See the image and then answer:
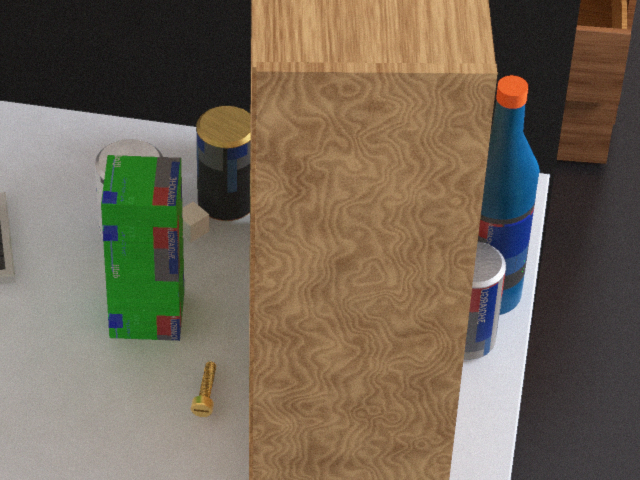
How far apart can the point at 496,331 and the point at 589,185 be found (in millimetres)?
1341

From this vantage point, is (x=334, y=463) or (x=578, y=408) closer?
(x=334, y=463)

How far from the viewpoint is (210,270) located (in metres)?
2.366

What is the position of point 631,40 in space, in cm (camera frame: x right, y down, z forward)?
(55.4, -35.5, 383.9)

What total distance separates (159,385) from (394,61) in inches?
25.73

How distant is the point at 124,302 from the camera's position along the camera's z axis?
225.2cm

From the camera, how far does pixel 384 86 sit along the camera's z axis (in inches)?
67.46

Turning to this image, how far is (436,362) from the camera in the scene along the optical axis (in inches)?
77.14

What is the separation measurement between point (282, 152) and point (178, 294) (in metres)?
0.507

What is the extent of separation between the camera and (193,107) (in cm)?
288.8

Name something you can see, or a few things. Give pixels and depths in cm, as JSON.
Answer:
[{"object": "block", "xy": [194, 222], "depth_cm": 237.8}, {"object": "can", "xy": [224, 162], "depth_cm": 234.7}]

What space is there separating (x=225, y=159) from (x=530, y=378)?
107.8 cm

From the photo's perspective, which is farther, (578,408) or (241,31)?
(578,408)

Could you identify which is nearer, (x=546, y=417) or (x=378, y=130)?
(x=378, y=130)

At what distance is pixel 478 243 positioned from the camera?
2.237 metres

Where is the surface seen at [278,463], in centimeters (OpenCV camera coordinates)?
(-4.0, 21.4, 206.3)

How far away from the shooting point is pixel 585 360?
331.7 cm

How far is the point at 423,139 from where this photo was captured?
1756mm
